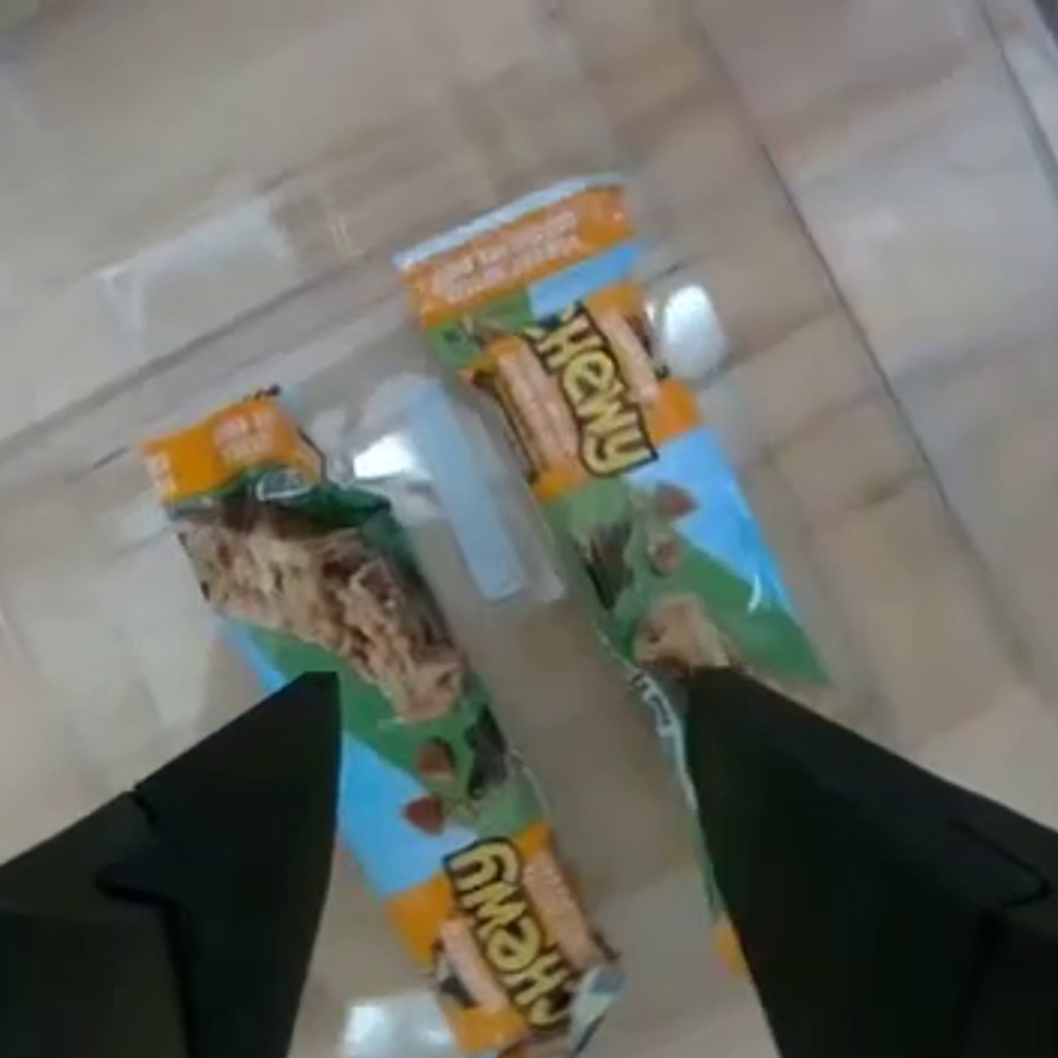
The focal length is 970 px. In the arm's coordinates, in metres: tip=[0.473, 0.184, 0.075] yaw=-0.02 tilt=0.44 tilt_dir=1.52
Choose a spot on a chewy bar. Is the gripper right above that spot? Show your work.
Chewy bar: at (295, 543)
Where the gripper would land: (488, 689)
Error right in the image ≈ -0.034 m
Error up in the image ≈ 0.025 m
Image right, in the arm's axes = (cos(yaw), sin(yaw)) = (cos(-0.02), sin(-0.02)) = (1.000, -0.020)
Image up, in the arm's axes = (-sin(yaw), cos(yaw)) = (0.020, 1.000)
Move = error right · image right + error up · image up = -0.034 · (1.000, -0.020) + 0.025 · (0.020, 1.000) = (-0.034, 0.026) m
Goal = tip + move = (0.473, 0.184) + (-0.034, 0.026) = (0.439, 0.210) m
Length of the move = √((-0.034)² + 0.026²) = 0.043 m
Lined up (within 0.02 m)? 0.043 ≥ 0.02, so no
